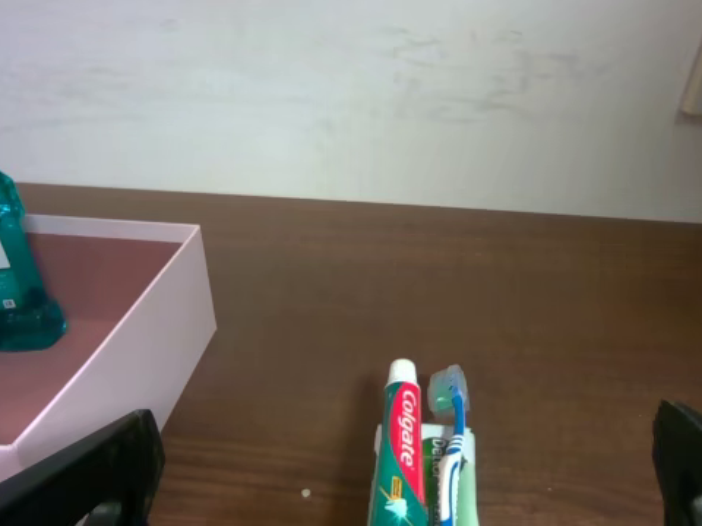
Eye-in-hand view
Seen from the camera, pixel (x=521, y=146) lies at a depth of 569 millimeters.
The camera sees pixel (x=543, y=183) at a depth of 590 millimeters.
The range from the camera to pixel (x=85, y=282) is 378 millimeters.
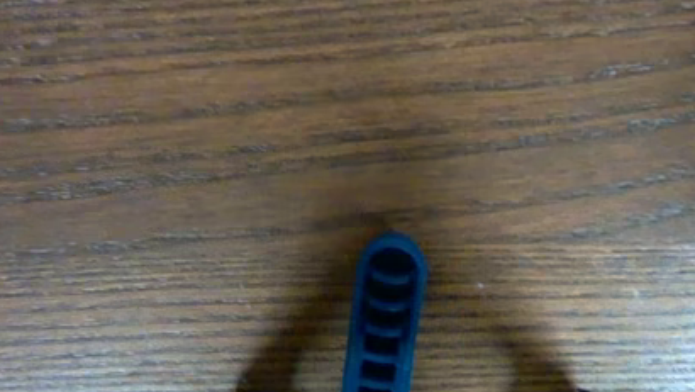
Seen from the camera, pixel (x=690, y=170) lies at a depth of 89 millimeters.
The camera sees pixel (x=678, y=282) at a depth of 90 millimeters.
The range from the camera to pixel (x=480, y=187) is 94 millimeters.
